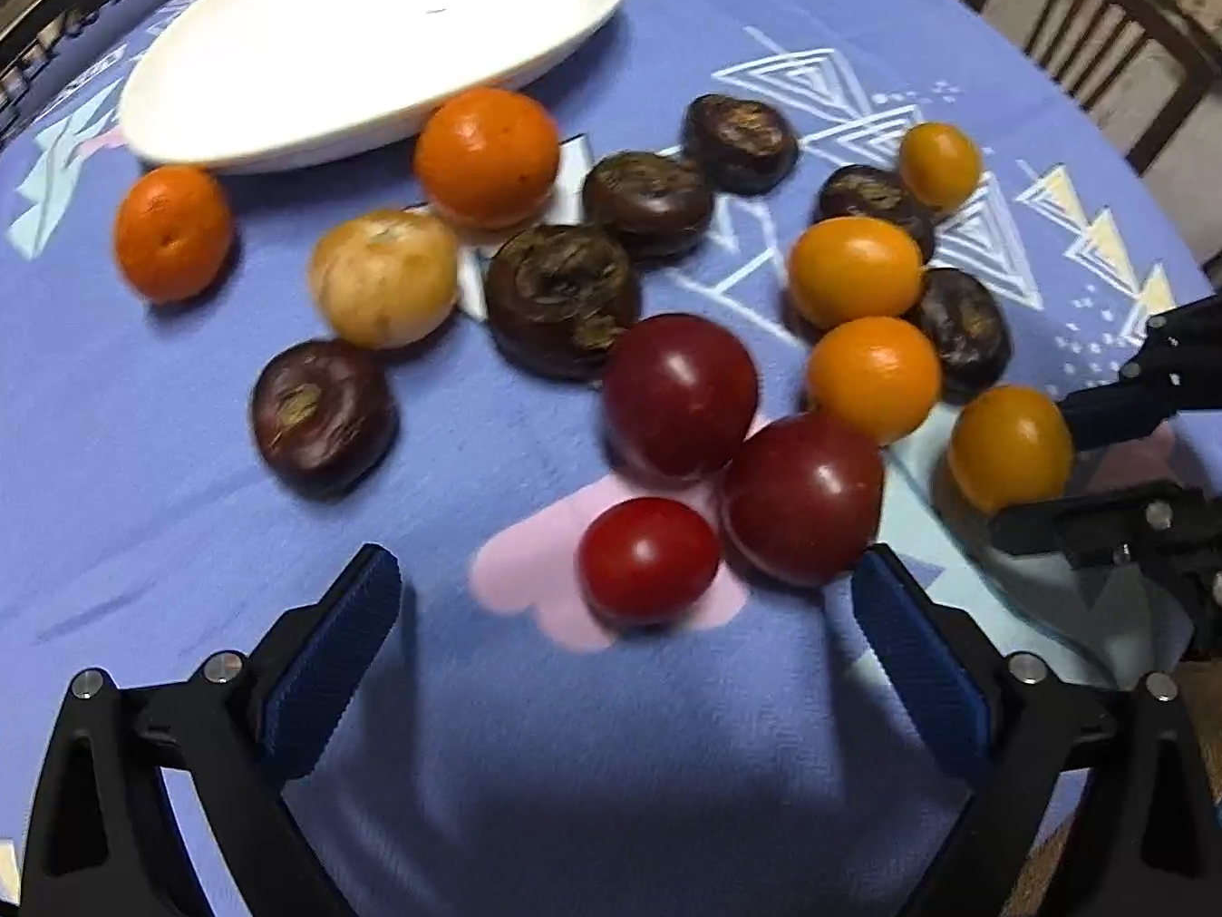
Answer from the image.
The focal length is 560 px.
[INFO] nearer to lens (the empty white oval plate / the small red tomato): small red tomato
[INFO] gripper opening for the small red tomato (inches): 1.2
[INFO] Euclidean the small red tomato at (650, 560)–the empty white oval plate at (378, 16) (inches): 11.2
